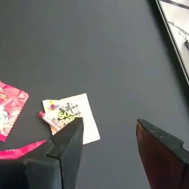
In camera coordinates, the surface at (129, 131) has a depth of 319 mm.
The estimated depth of the surface at (153, 61) from the camera is 422 mm.
The depth of the surface at (108, 140) is 294 mm.
Out of the surface at (120, 143) and the surface at (24, 151), the one further from the camera is the surface at (120, 143).
The distance between the lens and the surface at (171, 49) is 465 mm.
The surface at (108, 140) and the surface at (181, 105) are 236 mm apart.
Along the camera's viewing axis, the surface at (181, 105) is 419 mm out.
The distance separating the surface at (153, 61) and the surface at (120, 143) is roughly 230 mm.
